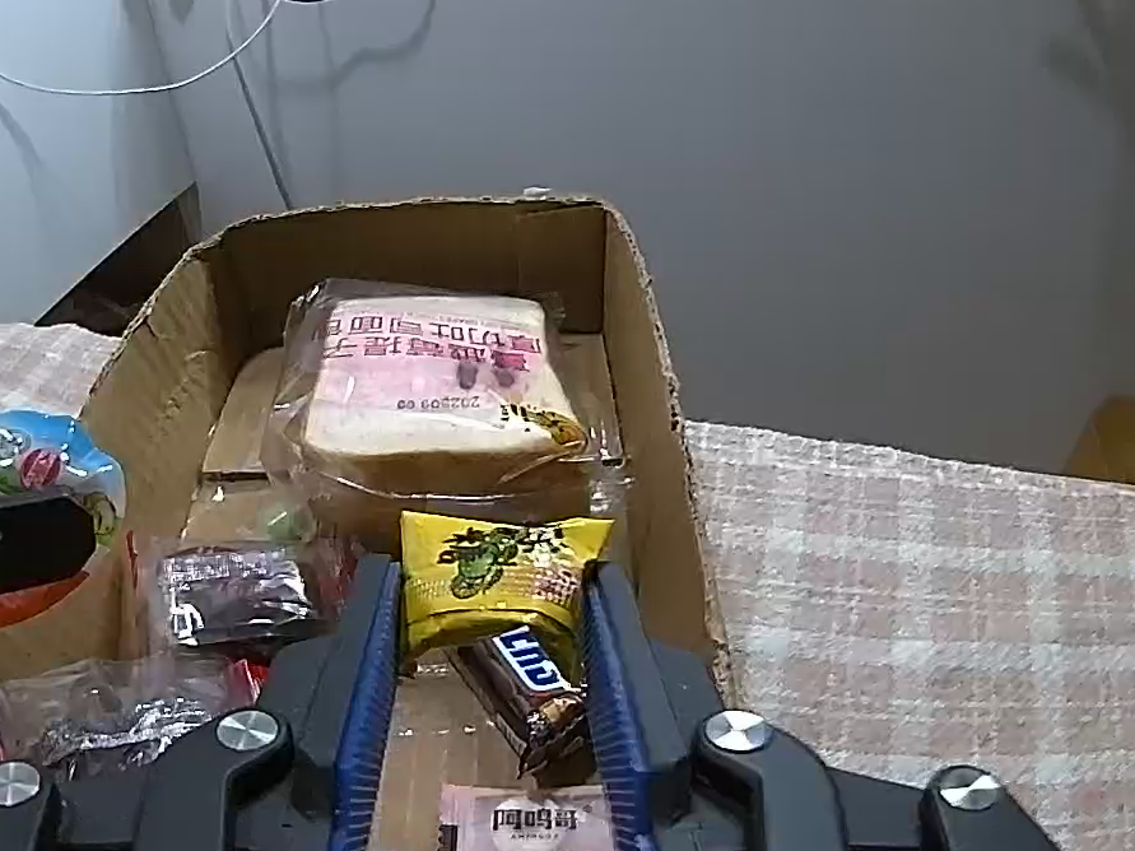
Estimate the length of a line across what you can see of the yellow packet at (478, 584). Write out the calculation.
Physical size ≈ 2.7 cm
Opposite edges: (401, 573), (583, 600)
Size in the image = sqrt((583 - 401)^2 + (600 - 573)^2) = 184 px
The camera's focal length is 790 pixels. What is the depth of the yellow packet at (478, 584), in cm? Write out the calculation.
Depth = focal length * physical size / size in the image = 790 * 2.7 / 184 = 11.6 cm
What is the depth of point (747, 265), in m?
0.634
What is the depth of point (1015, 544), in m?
0.214
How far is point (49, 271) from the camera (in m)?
0.621
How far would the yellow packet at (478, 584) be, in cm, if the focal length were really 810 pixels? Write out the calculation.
Depth = focal length * physical size / size in the image = 810 * 2.7 / 184 = 11.9 cm
